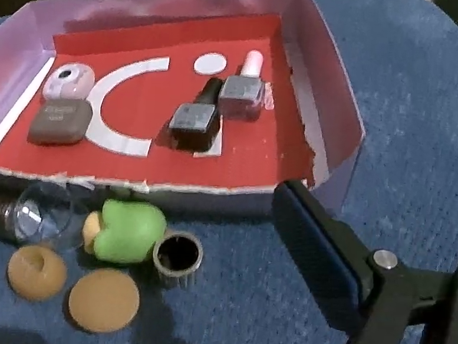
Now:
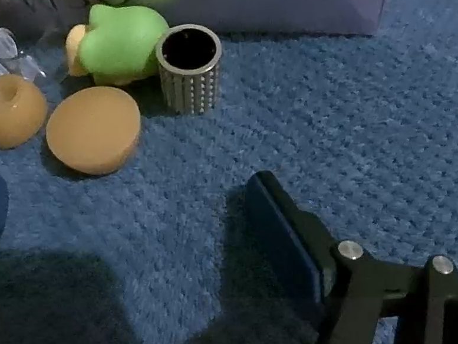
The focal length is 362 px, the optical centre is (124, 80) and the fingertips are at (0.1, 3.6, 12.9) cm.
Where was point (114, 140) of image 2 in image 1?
[119, 316]
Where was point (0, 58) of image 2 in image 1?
[29, 231]
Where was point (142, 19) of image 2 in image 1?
[144, 218]
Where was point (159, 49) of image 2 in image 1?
[155, 252]
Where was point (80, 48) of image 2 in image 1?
[94, 241]
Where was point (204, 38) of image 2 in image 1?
[190, 244]
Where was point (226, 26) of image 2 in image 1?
[211, 212]
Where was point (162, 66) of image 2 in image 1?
[157, 267]
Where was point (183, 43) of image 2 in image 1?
[174, 245]
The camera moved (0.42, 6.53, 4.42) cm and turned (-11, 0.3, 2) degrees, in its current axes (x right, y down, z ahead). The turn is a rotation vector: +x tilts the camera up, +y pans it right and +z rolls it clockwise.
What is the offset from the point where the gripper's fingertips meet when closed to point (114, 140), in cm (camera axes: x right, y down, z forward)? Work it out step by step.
In image 1: (119, 316)
Lens distortion: too large to triangulate
Estimated depth ≈ 13.1 cm
Right of the camera = (x - centre x) * depth / focal length = (114 - 124) * 13.1 / 362 = -0.4 cm
Down from the camera = (y - centre y) * depth / focal length = (140 - 80) * 13.1 / 362 = 2.2 cm
From the fingertips = (right, down, depth) - fingertips = (-0.4, 2.2, 13.1) - (0.1, 3.6, 12.9) = (-0.5, -1.4, 0.2) cm
Is that point where the fingertips would close? maybe
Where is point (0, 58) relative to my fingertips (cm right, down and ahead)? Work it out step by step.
In image 1: (29, 231)
Lens distortion: too large to triangulate
Estimated depth ≈ 18.1 cm
Right of the camera ≈ -6.4 cm
Down from the camera ≈ -1.2 cm
From the fingertips = (right, down, depth) - fingertips = (-6.4, -1.2, 18.1) - (0.1, 3.6, 12.9) = (-6.5, -4.8, 5.2) cm
Is that point where the fingertips would close? no
